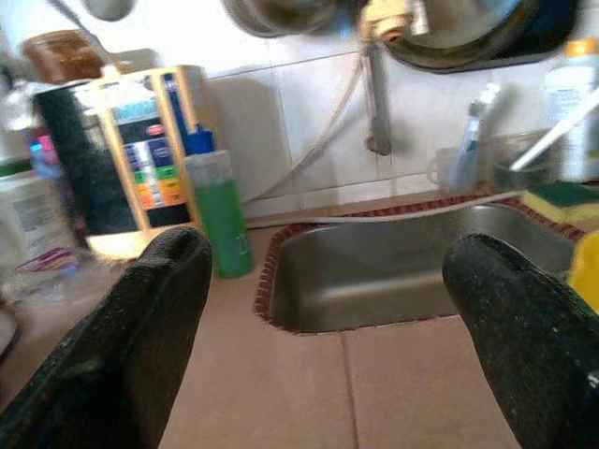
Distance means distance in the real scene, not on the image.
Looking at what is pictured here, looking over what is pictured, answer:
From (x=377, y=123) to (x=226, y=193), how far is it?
29.6cm

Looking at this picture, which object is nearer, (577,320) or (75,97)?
(577,320)

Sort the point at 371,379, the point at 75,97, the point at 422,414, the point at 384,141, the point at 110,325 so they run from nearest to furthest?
the point at 110,325
the point at 422,414
the point at 371,379
the point at 75,97
the point at 384,141

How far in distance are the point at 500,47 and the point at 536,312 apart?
0.673 m

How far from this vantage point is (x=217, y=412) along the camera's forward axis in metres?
0.302

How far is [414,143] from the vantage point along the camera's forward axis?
2.324 ft

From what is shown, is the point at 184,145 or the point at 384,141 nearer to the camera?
the point at 184,145

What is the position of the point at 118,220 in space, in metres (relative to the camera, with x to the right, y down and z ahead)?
(-0.281, -0.001, 0.579)

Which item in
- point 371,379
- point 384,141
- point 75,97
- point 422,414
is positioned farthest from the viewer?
point 384,141

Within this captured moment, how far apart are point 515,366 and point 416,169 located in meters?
0.688

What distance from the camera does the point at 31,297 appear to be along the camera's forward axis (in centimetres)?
52.9

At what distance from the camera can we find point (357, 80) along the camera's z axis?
66.9 centimetres

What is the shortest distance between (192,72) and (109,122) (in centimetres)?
13.5

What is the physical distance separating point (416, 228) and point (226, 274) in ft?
1.138

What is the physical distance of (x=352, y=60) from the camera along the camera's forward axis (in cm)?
66.4

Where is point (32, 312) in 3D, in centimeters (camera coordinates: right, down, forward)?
(-37.4, 12.9, 52.3)

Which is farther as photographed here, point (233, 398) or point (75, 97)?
point (75, 97)

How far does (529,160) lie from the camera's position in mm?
603

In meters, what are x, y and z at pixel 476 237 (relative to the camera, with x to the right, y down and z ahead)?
(0.046, 0.004, 0.098)

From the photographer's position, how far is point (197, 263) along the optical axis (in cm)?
9.1

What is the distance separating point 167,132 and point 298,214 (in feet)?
0.960

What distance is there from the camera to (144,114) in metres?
0.522

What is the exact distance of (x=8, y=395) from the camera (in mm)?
367
